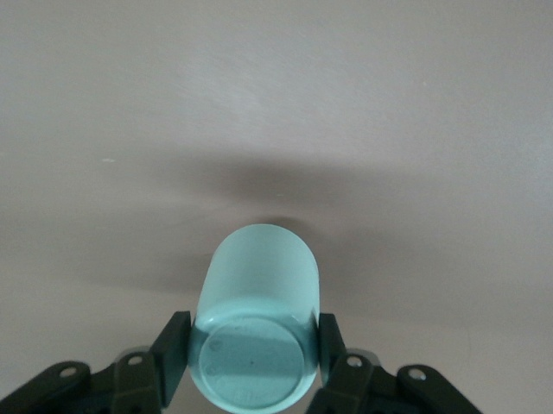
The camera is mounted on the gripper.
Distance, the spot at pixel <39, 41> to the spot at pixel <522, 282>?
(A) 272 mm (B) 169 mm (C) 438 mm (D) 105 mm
(C)
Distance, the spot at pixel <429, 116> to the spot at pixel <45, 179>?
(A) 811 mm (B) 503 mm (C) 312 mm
(C)
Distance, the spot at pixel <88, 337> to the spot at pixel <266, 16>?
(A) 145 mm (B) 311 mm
(B)
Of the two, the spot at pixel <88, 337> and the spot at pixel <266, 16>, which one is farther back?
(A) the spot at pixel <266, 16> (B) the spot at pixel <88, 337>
(B)
